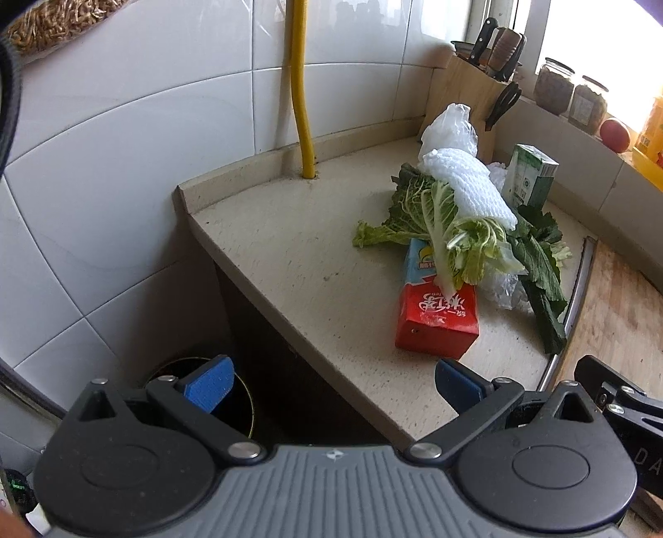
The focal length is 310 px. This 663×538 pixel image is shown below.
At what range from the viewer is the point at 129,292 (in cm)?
36.6

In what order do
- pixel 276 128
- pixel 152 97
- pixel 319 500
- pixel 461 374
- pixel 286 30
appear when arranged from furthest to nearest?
pixel 276 128
pixel 286 30
pixel 152 97
pixel 461 374
pixel 319 500

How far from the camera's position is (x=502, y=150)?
1.768 feet

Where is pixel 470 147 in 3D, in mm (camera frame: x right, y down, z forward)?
(143, -137, 273)

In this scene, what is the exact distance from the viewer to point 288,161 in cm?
42.5

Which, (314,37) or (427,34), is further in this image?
(427,34)

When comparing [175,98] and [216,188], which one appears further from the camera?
[216,188]

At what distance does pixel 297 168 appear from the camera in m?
0.443

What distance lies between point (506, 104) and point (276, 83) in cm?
41.0

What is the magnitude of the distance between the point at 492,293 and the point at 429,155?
0.155 meters

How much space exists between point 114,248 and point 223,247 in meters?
0.153

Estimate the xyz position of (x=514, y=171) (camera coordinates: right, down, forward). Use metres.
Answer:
(0.241, -0.145, 0.338)

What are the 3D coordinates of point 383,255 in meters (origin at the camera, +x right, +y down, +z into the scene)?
(0.056, -0.027, 0.338)

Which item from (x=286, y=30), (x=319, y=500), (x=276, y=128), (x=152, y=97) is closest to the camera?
(x=319, y=500)

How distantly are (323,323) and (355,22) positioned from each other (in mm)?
426

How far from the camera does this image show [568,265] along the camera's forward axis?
0.359 metres

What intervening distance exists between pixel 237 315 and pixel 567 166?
0.745 meters

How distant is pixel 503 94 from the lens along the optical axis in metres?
0.417

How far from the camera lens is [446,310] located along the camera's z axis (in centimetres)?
24.4

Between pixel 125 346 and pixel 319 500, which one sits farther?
pixel 125 346

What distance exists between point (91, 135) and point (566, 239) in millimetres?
677

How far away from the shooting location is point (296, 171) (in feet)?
1.454

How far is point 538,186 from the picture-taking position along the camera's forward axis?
31.2 centimetres
